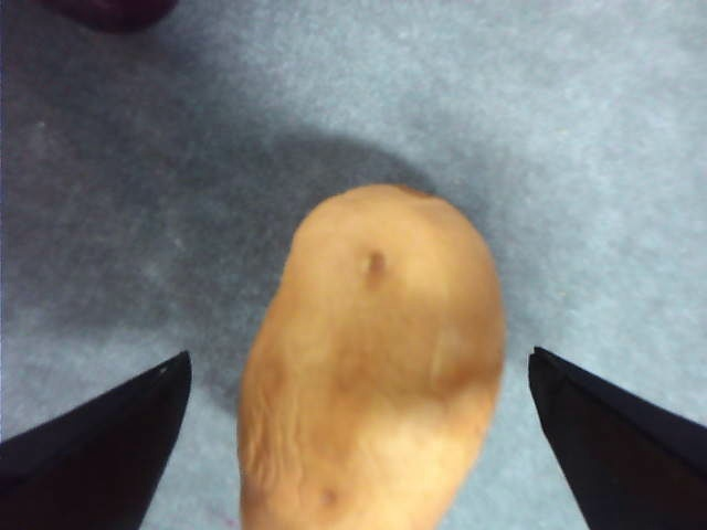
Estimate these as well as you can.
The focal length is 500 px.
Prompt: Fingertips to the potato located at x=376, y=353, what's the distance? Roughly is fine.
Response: Roughly 4 cm

